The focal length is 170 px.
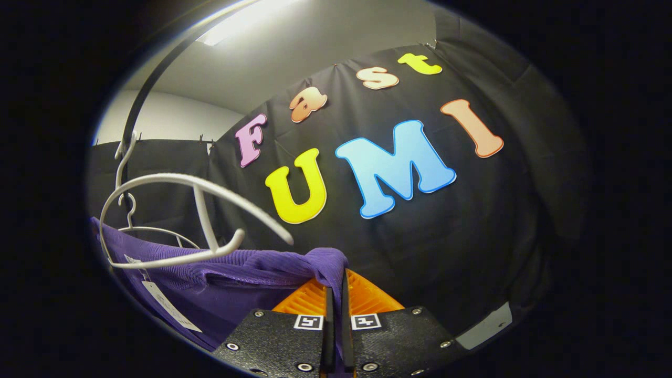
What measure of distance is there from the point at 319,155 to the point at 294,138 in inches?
7.30

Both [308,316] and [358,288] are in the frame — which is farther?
[358,288]

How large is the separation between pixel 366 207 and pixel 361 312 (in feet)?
1.730

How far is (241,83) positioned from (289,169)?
197.0 centimetres

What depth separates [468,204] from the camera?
46.2cm

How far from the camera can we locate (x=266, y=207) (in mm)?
773

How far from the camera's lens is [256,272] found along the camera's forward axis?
113 millimetres

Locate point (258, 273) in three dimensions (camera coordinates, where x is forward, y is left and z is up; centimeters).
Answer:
(11.3, 6.5, -7.6)

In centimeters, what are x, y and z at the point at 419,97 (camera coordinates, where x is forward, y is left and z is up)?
(53.0, -34.0, 44.5)

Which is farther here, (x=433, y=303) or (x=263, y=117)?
(x=263, y=117)

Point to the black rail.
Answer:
(154, 74)

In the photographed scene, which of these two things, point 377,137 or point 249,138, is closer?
point 377,137

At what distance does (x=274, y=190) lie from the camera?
2.497 ft

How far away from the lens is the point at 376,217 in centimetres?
57.6

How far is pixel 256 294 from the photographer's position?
0.131 metres

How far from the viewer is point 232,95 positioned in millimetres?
1622

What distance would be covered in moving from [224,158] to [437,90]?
1312 mm

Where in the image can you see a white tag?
[168,304]

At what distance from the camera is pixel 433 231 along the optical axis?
502 millimetres
